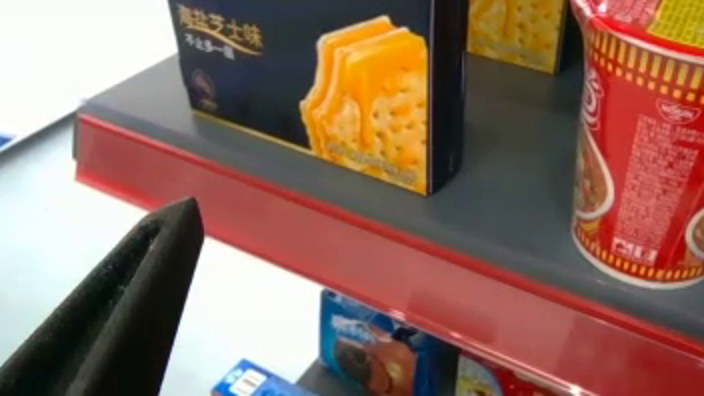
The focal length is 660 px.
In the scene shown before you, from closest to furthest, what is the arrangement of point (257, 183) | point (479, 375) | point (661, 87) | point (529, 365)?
point (661, 87) → point (529, 365) → point (257, 183) → point (479, 375)

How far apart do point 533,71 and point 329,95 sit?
16.1 centimetres

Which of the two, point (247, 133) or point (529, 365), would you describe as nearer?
point (529, 365)

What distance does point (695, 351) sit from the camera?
235 millimetres

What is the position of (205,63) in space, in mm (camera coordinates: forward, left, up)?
(375, 80, 73)

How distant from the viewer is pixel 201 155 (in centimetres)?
37.1

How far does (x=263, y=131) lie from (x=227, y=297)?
1344 mm

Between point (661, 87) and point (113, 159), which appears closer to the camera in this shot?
point (661, 87)

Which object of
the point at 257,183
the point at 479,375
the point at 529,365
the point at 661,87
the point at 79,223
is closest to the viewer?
the point at 661,87

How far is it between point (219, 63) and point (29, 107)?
7.263 ft

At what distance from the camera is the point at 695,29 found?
0.205 meters

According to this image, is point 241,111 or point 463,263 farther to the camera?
point 241,111

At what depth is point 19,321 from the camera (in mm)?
1660

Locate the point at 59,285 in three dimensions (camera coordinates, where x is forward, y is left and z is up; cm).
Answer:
(174.5, 76.0, -23.1)

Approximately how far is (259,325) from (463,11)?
1368mm

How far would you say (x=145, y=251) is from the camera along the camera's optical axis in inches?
4.41

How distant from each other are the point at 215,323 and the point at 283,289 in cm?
18.3

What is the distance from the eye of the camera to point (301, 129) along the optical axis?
356 millimetres

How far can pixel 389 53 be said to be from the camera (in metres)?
0.293

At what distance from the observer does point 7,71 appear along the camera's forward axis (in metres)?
2.246

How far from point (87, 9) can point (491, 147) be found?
2395mm

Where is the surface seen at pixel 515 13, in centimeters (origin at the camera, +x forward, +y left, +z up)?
(41.5, -10.3, 11.5)

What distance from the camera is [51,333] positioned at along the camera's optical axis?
9.2cm
